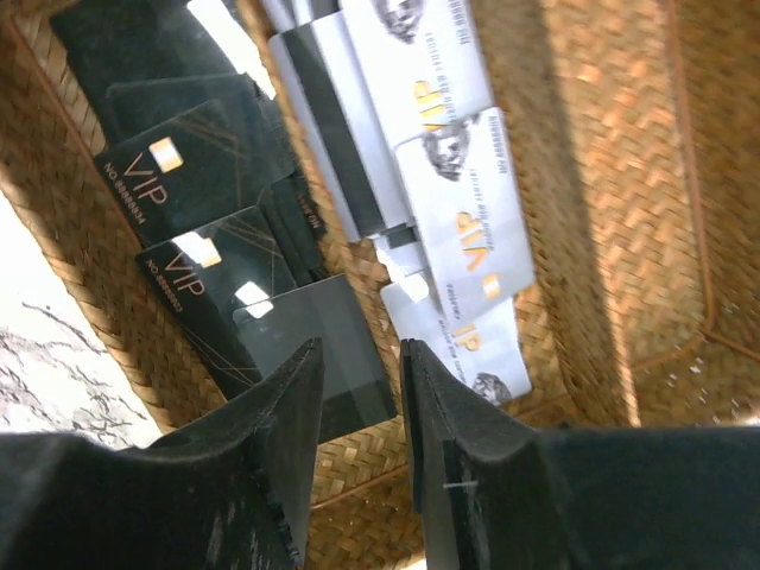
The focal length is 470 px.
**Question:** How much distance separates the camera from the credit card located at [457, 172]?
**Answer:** Approximately 18.8 cm.

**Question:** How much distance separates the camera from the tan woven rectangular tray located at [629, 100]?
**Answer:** Approximately 20.3 cm.

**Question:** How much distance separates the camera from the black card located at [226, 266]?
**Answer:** Approximately 19.1 cm.

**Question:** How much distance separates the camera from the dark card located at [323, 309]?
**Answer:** Approximately 20.4 cm.

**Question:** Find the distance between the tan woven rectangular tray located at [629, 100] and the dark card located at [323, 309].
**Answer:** Roughly 16.3 cm in a straight line.

